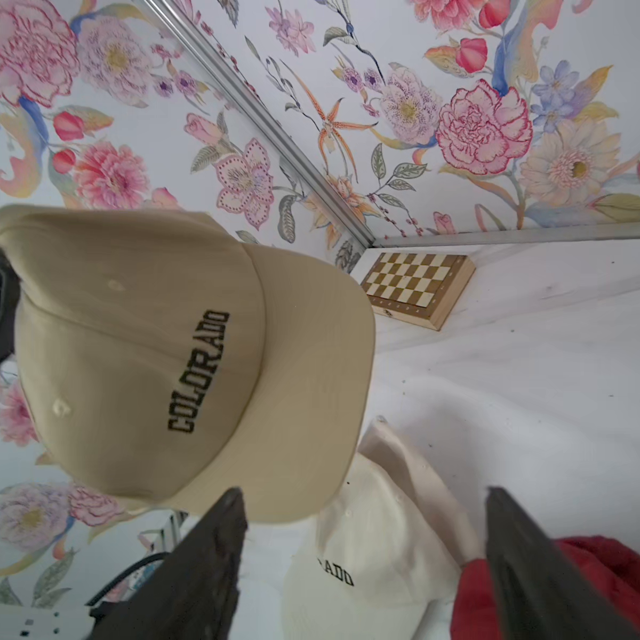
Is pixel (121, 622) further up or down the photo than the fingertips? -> Down
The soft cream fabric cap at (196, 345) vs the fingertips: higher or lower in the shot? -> Higher
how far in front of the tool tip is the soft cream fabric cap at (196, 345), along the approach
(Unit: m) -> Roughly 0.097 meters
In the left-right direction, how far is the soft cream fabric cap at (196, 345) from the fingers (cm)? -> 9.0 centimeters to the left
